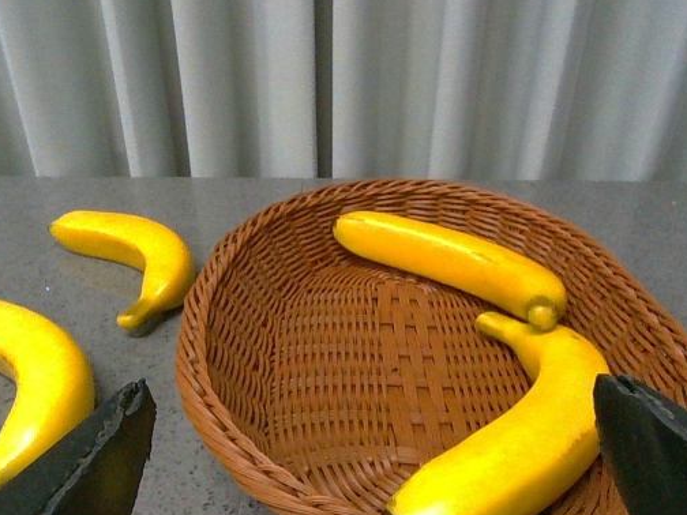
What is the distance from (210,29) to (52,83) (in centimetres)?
19.8

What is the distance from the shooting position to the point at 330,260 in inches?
17.49

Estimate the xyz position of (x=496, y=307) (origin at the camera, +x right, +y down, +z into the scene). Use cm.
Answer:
(10.9, 3.6, 39.2)

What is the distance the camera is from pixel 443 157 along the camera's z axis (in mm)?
676

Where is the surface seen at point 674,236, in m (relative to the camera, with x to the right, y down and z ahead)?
(0.318, -0.020, 0.539)

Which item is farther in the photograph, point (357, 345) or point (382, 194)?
point (382, 194)

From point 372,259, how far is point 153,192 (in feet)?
1.037

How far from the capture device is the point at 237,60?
0.629 meters

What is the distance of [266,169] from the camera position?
2.263 ft

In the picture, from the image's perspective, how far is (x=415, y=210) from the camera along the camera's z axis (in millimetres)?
455

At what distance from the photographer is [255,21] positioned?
604 millimetres

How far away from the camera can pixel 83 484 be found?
7.4 cm

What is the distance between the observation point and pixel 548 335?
323mm

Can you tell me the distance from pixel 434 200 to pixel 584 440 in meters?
0.248

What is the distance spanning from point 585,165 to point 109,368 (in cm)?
60.7

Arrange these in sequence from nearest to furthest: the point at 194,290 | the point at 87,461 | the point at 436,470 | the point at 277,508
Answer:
the point at 87,461 < the point at 277,508 < the point at 436,470 < the point at 194,290

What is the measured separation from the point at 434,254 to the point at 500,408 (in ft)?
0.426

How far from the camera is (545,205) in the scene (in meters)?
0.603

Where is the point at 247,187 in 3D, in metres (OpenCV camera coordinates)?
(-0.113, -0.082, 0.634)

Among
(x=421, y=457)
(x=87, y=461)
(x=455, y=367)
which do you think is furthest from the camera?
(x=455, y=367)

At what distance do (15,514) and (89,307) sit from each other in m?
0.372

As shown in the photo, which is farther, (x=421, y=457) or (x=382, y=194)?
(x=382, y=194)

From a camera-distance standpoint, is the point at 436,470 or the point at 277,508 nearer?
the point at 277,508
